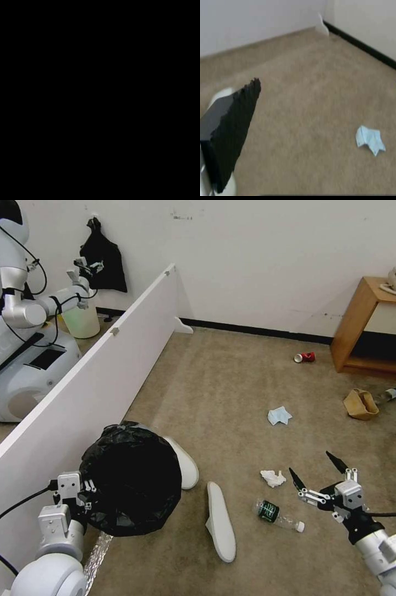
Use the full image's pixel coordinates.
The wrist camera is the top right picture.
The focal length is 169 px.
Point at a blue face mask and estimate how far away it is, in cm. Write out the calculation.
Pixel: (370, 139)
Endpoints: (356, 132), (385, 148)
Size in the image = sqrt((385 - 356)^2 + (148 - 132)^2) = 33 px
True size ≈ 12.4 cm
Distance = focal length * true size / size in the image = 169 * 12.4 / 33 = 63.5 cm
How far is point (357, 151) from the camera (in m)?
0.627
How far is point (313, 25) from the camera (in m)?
1.396
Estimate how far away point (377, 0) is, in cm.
123.0
